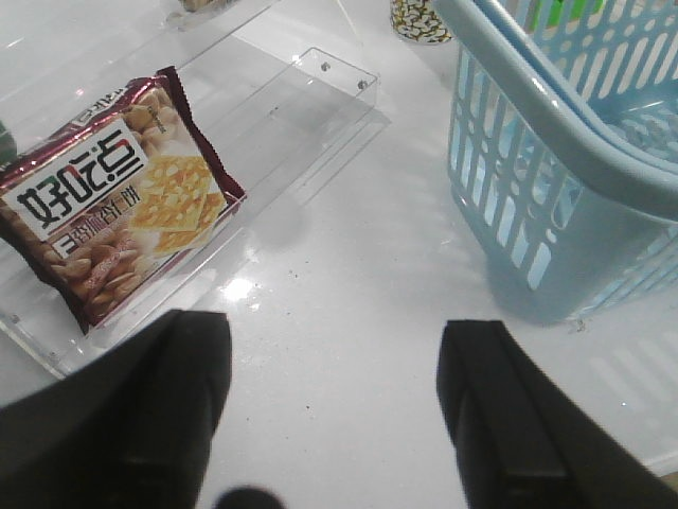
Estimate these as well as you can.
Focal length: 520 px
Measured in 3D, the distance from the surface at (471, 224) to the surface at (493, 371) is 33 cm.
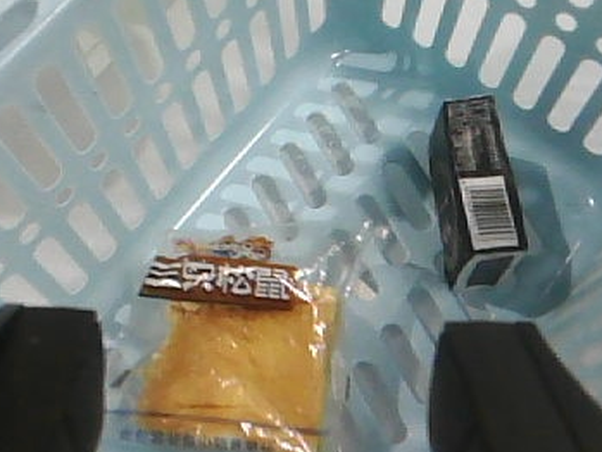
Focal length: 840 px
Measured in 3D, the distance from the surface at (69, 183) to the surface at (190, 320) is 7 cm.
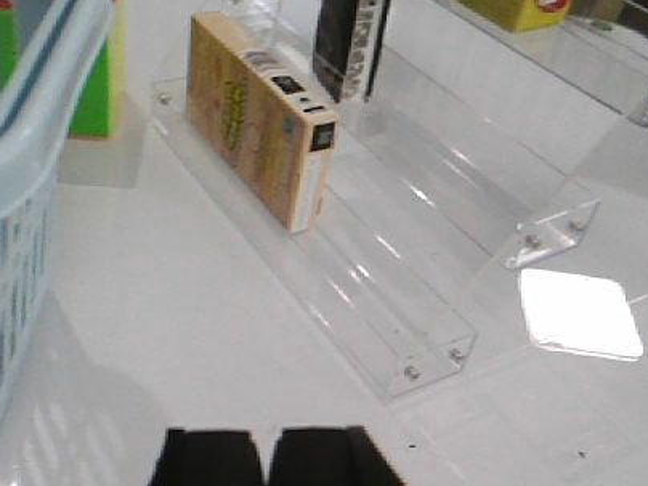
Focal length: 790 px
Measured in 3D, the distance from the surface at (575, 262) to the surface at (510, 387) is 14 cm.
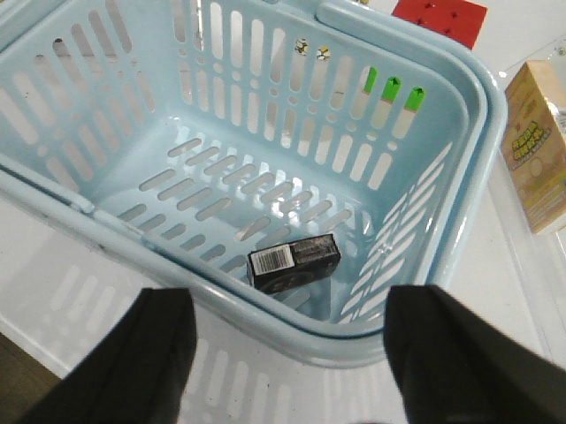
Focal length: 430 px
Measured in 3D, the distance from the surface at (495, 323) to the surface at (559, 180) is 14 cm.
